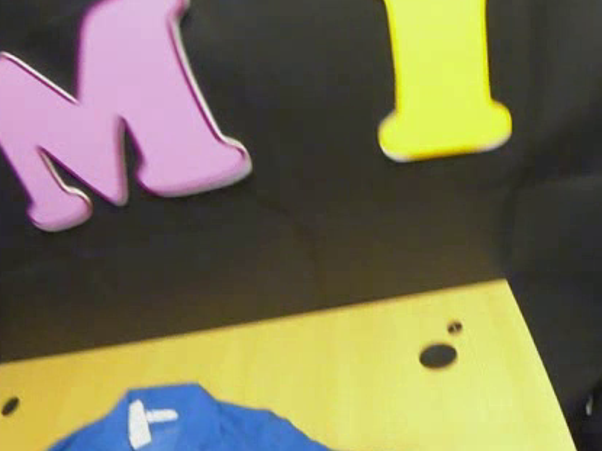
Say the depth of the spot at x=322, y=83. 48.4 cm or so.
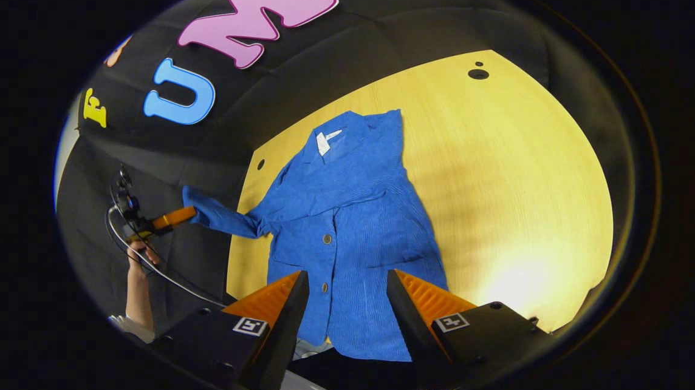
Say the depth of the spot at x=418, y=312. 8.2 cm or so.
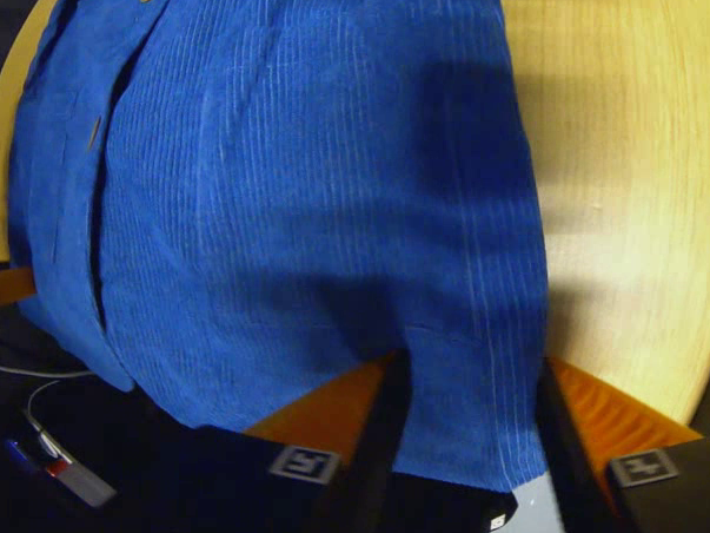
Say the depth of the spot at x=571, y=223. 10.9 cm or so.
